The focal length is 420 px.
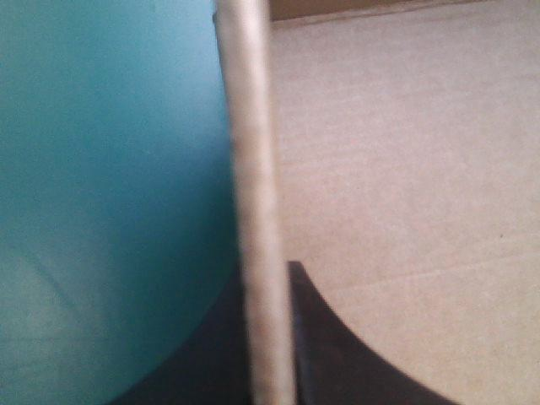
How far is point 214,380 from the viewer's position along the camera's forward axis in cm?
6.5

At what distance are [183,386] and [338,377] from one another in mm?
24

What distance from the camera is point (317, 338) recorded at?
0.08 metres

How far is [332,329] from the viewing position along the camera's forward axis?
0.08 m

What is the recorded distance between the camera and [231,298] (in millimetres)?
94

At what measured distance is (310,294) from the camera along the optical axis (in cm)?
9.5

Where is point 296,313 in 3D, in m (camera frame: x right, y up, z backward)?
(0.006, -0.028, -0.087)

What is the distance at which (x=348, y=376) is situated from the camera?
0.07 meters

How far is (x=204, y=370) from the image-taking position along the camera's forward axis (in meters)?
0.07

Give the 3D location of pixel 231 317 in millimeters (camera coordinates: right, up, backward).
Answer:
(-7, -28, -86)

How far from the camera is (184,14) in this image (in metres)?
0.17

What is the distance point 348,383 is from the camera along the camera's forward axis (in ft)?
0.21

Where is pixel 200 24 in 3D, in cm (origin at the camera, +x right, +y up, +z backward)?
(-2.7, 6.5, -17.3)
